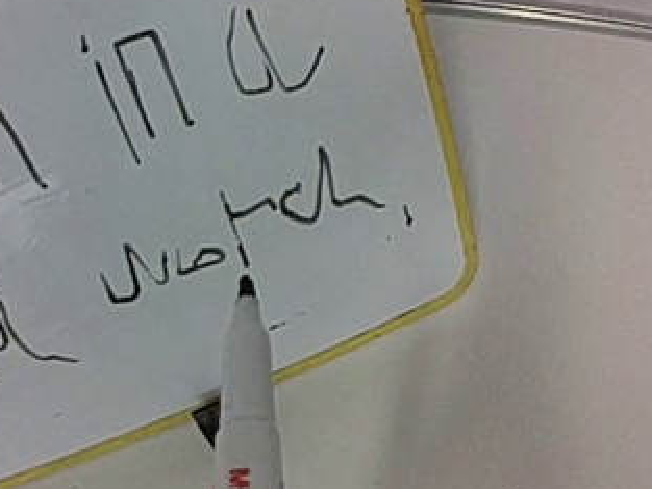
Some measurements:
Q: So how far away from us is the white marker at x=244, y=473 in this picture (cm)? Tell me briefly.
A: Roughly 9.8 centimeters from the viewpoint.
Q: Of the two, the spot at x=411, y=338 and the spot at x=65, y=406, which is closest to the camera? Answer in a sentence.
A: The spot at x=65, y=406 is closer.
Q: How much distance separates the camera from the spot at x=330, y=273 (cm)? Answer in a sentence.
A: It's about 30.3 centimeters away.
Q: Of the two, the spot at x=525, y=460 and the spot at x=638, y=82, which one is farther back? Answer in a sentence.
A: I'd go with the spot at x=638, y=82.
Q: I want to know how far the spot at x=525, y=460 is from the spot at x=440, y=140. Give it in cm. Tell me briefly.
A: Looks like 14.5 centimeters.
